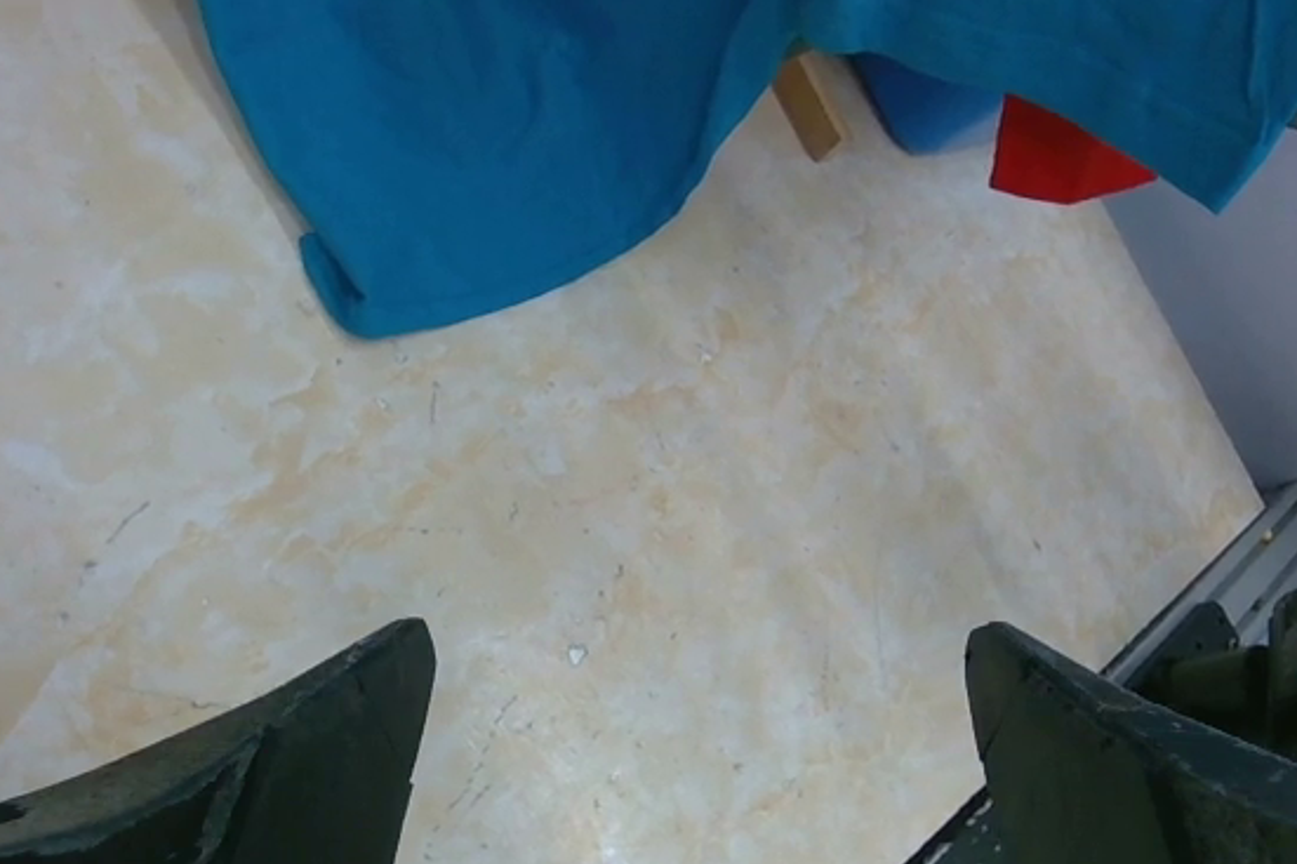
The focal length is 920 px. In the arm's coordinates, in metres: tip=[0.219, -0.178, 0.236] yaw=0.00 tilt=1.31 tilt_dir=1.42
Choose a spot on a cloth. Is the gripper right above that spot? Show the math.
Cloth: at (481, 128)
Where the gripper would land: (404, 793)
Offset right in the image ~ -0.007 m, after correcting for the viewing angle (in raw pixels, the point is right of the landing spot)
Offset up in the image ~ 0.290 m
Image right, in the arm's axes = (cos(yaw), sin(yaw)) = (cos(0.00), sin(0.00)) = (1.000, 0.000)
Image up, in the arm's axes = (-sin(yaw), cos(yaw)) = (0.000, 1.000)
Move = offset right * image right + offset up * image up = -0.007 * (1.000, 0.000) + 0.290 * (0.000, 1.000) = (-0.007, 0.290) m
New position = tip + move = (0.219, -0.178) + (-0.007, 0.290) = (0.212, 0.112) m
Length of the move = sqrt((-0.007)**2 + 0.290**2) = 0.290 m
Lined up (within 0.02 m)? 0.290 >= 0.02, so no
